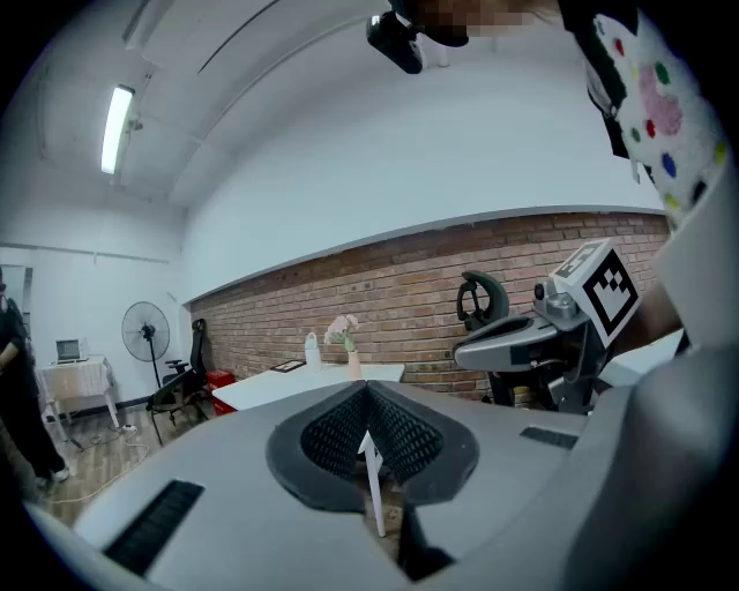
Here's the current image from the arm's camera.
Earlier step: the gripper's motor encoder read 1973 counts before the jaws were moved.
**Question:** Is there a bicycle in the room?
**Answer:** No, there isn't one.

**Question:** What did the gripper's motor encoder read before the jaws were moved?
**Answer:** It read 1973 counts.

**Question:** Is the red brick wall at <404, 299> more remote from the camera than the white rectangular table at <289, 387>? (Y/N)
**Answer:** Y.

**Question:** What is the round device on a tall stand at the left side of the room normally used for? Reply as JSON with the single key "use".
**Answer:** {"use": "moving air to cool people or a room"}

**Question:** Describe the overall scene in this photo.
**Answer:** A wide fisheye view from a gripper shows an indoor room with white upper walls, a brick lower wall and a lit ceiling light. A white table holds flowers in a vase and a pale bottle, with another gripper device carrying a black-and-white marker to the right. On the left are a standing fan, a black office chair, a small cloth-covered table and a person in dark clothes.

